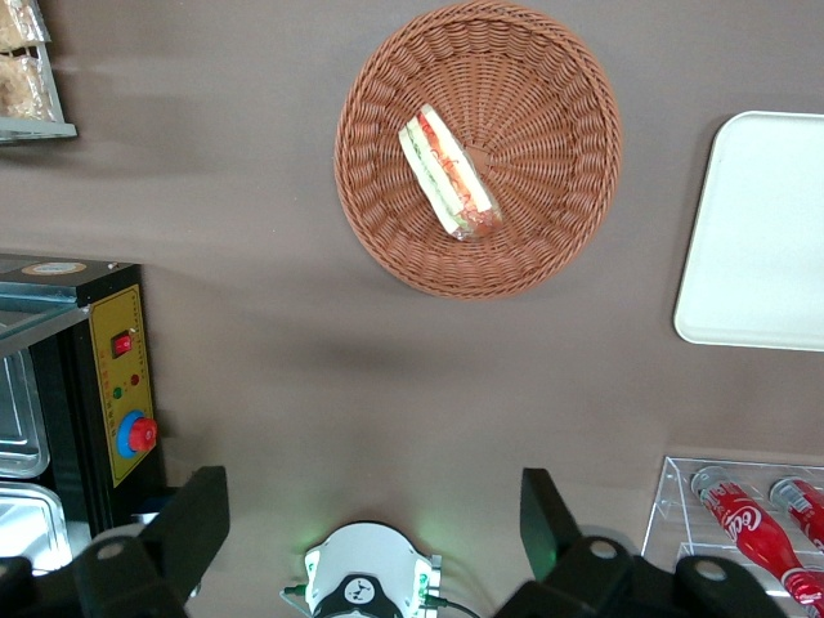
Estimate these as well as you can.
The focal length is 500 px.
Turned a quarter turn clockwise, would the sandwich sit above the red button at x=122, y=344 in the picture?

no

If arms enter from the left and right edges of the photo and the nearer arm always does the grasp, should the right arm take the red button at x=122, y=344?

no

If air were blown at the cream tray at x=760, y=232 from the photo's middle outward, which way would the cream tray at x=760, y=232 be pushed, left or right?

right

